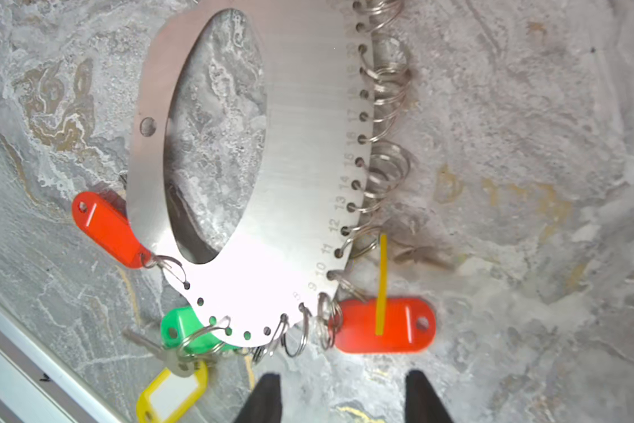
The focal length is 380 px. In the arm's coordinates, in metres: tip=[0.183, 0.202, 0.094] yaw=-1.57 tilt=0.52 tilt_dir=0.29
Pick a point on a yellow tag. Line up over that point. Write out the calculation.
Yellow tag: at (172, 399)
Going straight down, the gripper lands at: (364, 299)
Gap right in the image ≈ -0.097 m
Gap up in the image ≈ -0.051 m
Image right, in the arm's axes = (cos(yaw), sin(yaw)) = (cos(-1.57), sin(-1.57)) = (0.001, -1.000)
Image up, in the arm's axes = (-sin(yaw), cos(yaw)) = (1.000, 0.001)
Move = gap right × image right + gap up × image up = -0.097 × (0.001, -1.000) + (-0.051) × (1.000, 0.001) = (-0.051, 0.097) m
Target = tip + move = (0.183, 0.202) + (-0.051, 0.097) = (0.132, 0.299) m
Length of the move = √((-0.051)² + 0.097²) = 0.110 m
Already lined up (within 0.02 m)? 0.110 ≥ 0.02, so no
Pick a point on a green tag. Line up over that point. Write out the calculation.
Green tag: at (186, 326)
Going straight down, the gripper lands at: (364, 299)
Gap right in the image ≈ -0.087 m
Gap up in the image ≈ -0.015 m
Image right, in the arm's axes = (cos(yaw), sin(yaw)) = (cos(-1.57), sin(-1.57)) = (0.001, -1.000)
Image up, in the arm's axes = (-sin(yaw), cos(yaw)) = (1.000, 0.001)
Move = gap right × image right + gap up × image up = -0.087 × (0.001, -1.000) + (-0.015) × (1.000, 0.001) = (-0.015, 0.087) m
Target = tip + move = (0.183, 0.202) + (-0.015, 0.087) = (0.168, 0.289) m
Length of the move = √((-0.015)² + 0.087²) = 0.088 m
Already lined up (within 0.02 m)? 0.088 ≥ 0.02, so no
